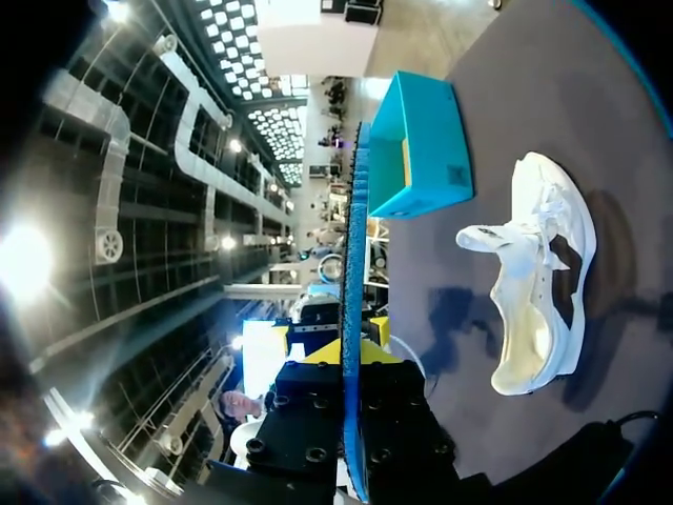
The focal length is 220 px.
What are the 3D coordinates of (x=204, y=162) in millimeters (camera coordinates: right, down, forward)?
(-4099, -2681, 4765)

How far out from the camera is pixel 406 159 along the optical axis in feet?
2.29

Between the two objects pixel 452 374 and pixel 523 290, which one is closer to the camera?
pixel 523 290

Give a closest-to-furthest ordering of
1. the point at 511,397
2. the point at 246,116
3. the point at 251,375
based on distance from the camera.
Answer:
the point at 511,397
the point at 251,375
the point at 246,116

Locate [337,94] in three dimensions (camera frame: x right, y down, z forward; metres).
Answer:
(-0.464, -5.302, 5.708)

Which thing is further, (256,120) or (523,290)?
(256,120)

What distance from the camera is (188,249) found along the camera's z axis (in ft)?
15.45

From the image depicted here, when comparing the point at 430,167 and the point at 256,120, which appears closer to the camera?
the point at 430,167

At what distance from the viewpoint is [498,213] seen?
314 millimetres

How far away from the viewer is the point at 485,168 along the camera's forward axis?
1.096 feet

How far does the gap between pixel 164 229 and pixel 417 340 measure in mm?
5542

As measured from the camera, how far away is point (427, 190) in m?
0.37

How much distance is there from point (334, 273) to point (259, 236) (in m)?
5.08

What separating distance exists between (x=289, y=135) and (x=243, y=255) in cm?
454.7

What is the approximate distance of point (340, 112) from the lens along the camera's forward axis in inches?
242.45

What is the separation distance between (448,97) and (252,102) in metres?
8.16

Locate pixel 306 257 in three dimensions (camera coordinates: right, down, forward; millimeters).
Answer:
(-731, -23, 3562)

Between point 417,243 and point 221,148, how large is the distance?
24.036 feet

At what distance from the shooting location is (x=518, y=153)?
243 mm

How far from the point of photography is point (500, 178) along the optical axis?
30.0 centimetres

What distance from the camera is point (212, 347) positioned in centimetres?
548.8

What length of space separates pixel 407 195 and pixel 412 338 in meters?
0.50

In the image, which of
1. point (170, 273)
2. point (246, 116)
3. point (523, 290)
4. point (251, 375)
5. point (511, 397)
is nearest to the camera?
point (523, 290)
